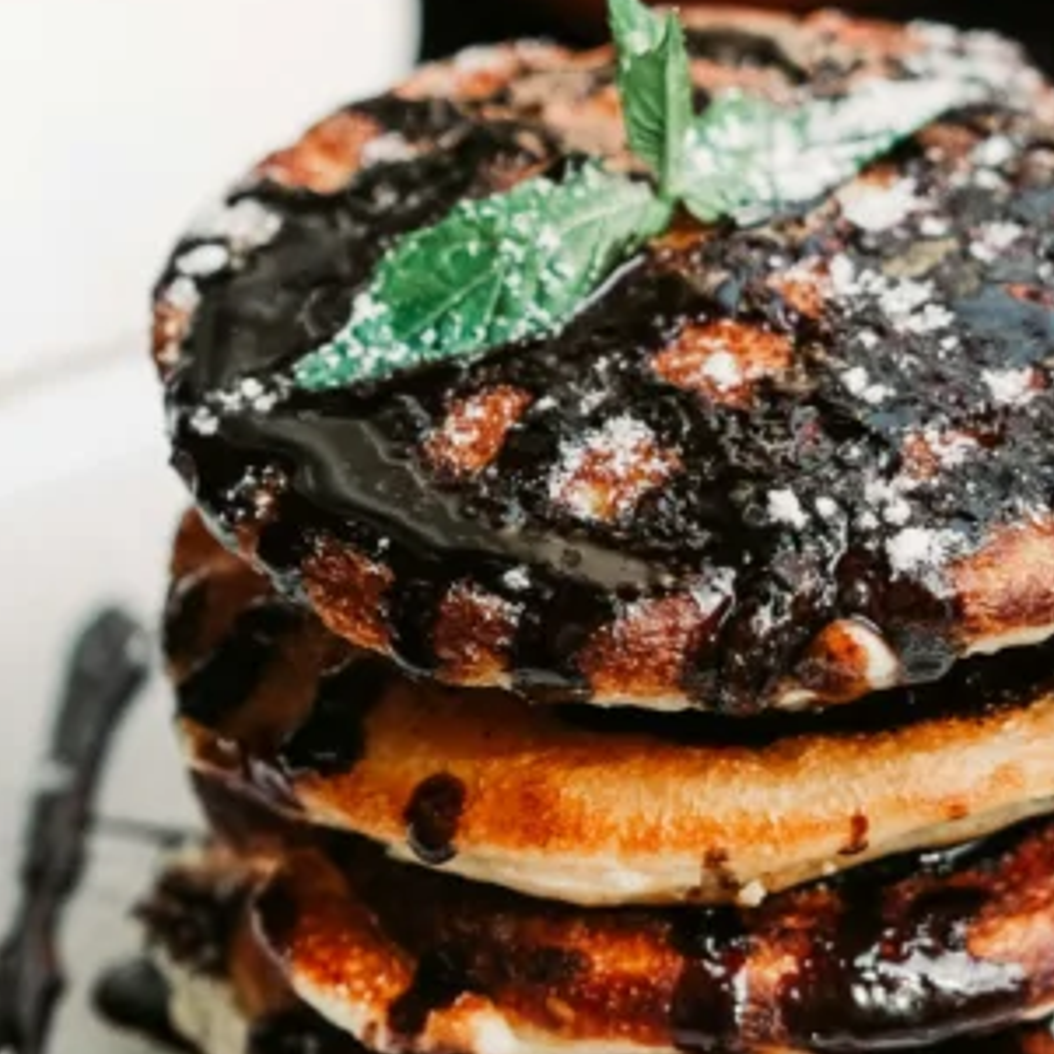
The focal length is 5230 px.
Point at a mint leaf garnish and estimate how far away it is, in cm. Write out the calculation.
Pixel: (614, 204)
Edge pixels: (292, 379), (968, 71)
Span in the image = √((968 - 292)² + (379 - 71)²) = 743 px
Physical span ≈ 7.2 cm
Distance = focal length × physical span / span in the image = 5230 × 7.2 / 743 = 50.7 cm
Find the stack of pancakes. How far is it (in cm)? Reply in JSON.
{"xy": [730, 663], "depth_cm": 47.6}
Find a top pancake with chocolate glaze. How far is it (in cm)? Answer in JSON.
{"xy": [726, 390], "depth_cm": 49.3}
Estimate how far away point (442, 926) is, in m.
0.508
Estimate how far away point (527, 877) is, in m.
0.495
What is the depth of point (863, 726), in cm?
49.1
